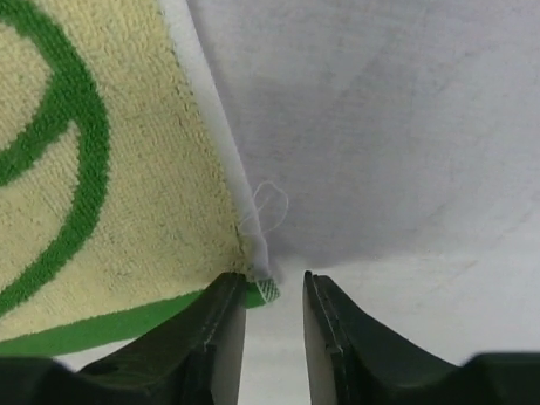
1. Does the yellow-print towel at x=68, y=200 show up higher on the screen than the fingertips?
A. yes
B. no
A
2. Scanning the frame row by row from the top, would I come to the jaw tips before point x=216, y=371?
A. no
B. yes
B
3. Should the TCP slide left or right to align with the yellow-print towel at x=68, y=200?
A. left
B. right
A
